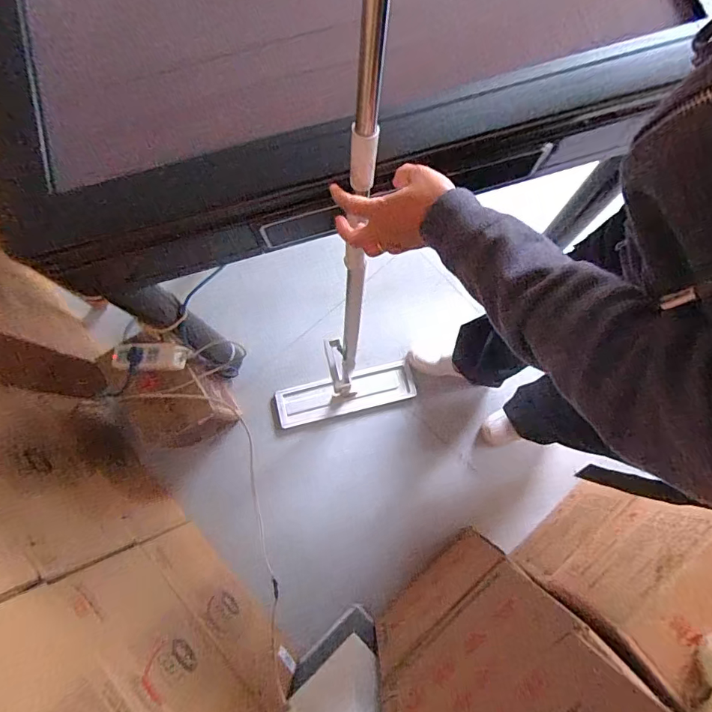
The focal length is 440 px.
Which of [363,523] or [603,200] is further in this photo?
[363,523]

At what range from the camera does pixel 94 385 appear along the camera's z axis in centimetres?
112.4

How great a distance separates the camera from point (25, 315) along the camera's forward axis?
3.487 feet

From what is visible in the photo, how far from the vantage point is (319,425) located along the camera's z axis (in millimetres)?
1222

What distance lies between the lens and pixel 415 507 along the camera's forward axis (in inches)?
47.89

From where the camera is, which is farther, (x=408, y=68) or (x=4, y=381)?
(x=4, y=381)

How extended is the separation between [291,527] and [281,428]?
0.261 m

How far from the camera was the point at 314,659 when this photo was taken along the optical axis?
1.121 m

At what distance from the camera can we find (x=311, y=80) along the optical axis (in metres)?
0.554

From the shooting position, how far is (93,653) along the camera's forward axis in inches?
24.90

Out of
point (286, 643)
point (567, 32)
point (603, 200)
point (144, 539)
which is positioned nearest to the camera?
point (567, 32)

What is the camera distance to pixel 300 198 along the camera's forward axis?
0.534 metres

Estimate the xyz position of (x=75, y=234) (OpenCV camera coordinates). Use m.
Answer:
(-0.304, -0.132, 0.479)

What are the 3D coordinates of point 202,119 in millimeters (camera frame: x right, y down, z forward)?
(-192, -296, 555)

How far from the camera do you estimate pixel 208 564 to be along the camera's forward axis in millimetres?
1066

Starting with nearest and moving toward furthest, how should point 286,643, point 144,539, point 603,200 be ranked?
point 603,200 → point 144,539 → point 286,643

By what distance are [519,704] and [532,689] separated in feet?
0.078

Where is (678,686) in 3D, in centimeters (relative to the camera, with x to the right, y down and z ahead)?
(46.9, 48.0, 64.4)

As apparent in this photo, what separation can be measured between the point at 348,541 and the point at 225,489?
0.353 meters

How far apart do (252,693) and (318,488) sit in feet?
1.514

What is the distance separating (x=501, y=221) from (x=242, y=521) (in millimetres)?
1034

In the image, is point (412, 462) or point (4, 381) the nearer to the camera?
point (4, 381)

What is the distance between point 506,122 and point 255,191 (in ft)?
0.995
